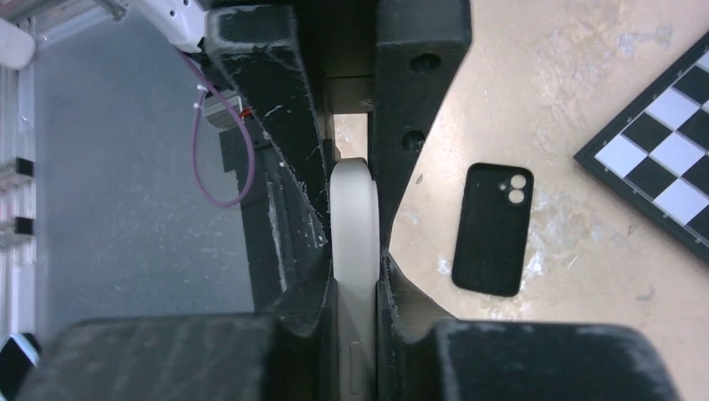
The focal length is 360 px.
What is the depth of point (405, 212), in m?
0.46
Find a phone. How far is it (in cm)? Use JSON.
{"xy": [491, 244], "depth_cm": 41.8}
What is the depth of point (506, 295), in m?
0.40
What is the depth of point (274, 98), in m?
0.10
